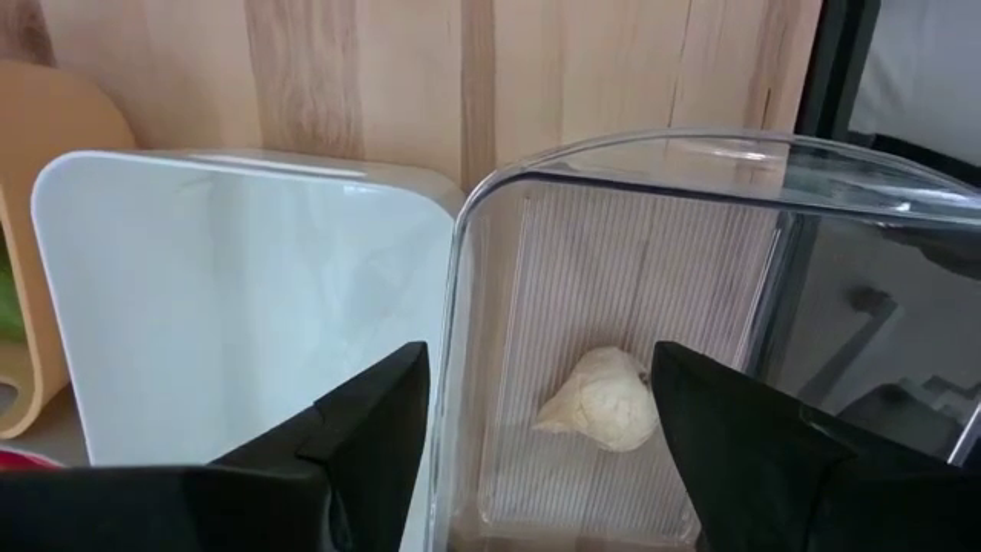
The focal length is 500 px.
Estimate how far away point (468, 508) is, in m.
0.297
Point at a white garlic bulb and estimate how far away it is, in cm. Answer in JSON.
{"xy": [601, 407], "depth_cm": 22.5}
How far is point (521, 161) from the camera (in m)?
0.223
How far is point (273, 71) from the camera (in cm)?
21.4
